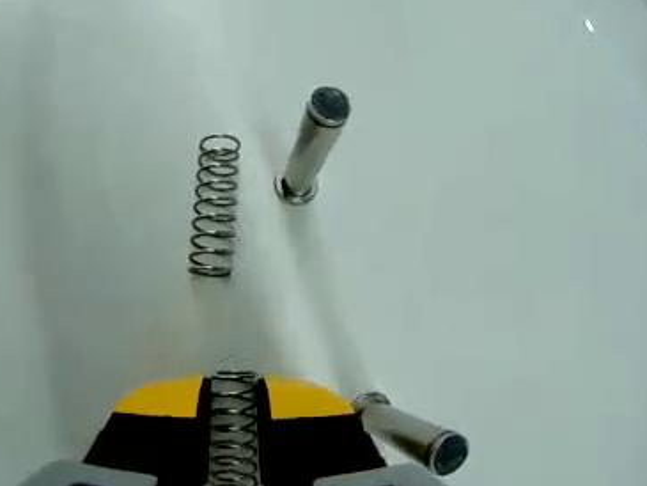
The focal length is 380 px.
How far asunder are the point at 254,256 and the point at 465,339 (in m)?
0.094

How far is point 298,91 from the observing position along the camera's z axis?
15.5 centimetres

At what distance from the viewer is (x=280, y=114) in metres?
0.150

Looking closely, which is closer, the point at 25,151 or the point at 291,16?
the point at 25,151

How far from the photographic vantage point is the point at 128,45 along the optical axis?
0.141 metres

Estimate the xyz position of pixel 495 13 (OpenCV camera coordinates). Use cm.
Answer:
(13.4, -15.4, 21.2)

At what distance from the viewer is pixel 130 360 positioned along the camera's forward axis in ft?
0.375

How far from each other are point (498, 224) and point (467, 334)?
0.174ft

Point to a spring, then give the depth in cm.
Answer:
(234, 440), 10.8 cm

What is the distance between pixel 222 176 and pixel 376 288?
2.87 inches

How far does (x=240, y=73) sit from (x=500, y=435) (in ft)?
0.664

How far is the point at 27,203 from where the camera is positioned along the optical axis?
115 millimetres

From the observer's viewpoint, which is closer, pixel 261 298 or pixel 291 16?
pixel 261 298

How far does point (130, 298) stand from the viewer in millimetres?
119

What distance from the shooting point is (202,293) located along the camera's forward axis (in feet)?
0.414

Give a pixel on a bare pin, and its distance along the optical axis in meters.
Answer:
(410, 437), 0.090 meters

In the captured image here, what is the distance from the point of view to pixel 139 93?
0.137 meters

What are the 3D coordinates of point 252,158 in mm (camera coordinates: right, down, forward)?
(-27, -33, 142)

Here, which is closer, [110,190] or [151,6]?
[110,190]
